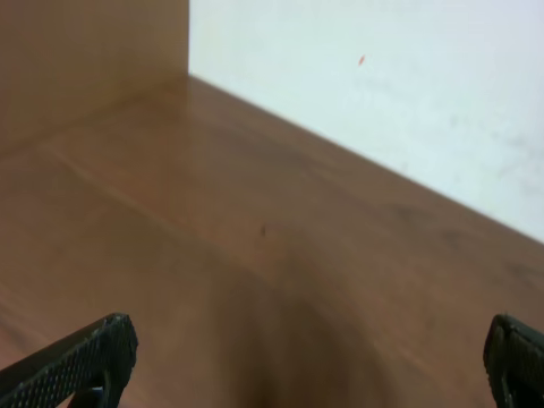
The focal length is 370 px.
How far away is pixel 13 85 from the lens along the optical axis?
20.16 inches

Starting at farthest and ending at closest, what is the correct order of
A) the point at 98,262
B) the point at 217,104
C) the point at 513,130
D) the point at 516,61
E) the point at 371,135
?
the point at 217,104
the point at 371,135
the point at 513,130
the point at 516,61
the point at 98,262

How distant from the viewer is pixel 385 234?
0.555 meters

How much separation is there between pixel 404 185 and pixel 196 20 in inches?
20.07

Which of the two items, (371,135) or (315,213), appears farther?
(371,135)

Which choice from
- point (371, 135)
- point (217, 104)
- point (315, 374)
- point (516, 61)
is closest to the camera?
point (315, 374)

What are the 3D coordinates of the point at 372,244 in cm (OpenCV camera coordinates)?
(14.9, 6.0, 53.5)

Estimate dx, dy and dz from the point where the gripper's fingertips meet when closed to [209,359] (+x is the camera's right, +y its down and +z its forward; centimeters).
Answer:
(-7.2, 12.7, 29.1)

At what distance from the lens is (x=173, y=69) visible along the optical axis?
769mm

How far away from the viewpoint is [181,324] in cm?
40.9

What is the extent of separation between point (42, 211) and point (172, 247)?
0.171 metres

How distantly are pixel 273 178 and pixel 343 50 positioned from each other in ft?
0.804

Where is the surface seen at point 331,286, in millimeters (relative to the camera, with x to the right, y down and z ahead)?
(78, 106, 472)

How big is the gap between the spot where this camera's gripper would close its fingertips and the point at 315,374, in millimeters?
331

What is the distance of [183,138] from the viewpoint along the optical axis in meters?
0.642

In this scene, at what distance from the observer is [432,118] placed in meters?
0.589

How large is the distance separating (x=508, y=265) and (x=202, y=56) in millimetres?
690

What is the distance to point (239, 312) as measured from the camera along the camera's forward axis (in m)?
0.428

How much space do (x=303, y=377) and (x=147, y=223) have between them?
0.277 m

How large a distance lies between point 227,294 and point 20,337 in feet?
0.667

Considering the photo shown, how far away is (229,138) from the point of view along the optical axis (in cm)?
66.4

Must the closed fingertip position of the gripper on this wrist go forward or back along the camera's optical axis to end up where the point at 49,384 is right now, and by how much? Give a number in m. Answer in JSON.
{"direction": "back", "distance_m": 0.021}

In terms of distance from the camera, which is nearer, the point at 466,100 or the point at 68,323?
the point at 68,323

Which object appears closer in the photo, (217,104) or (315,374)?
(315,374)

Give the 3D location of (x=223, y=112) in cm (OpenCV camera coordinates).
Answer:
(-9.1, -17.6, 72.2)

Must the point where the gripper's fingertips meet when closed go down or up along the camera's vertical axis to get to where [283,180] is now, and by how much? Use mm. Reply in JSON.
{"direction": "up", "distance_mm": 72}

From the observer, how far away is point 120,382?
0.096 meters
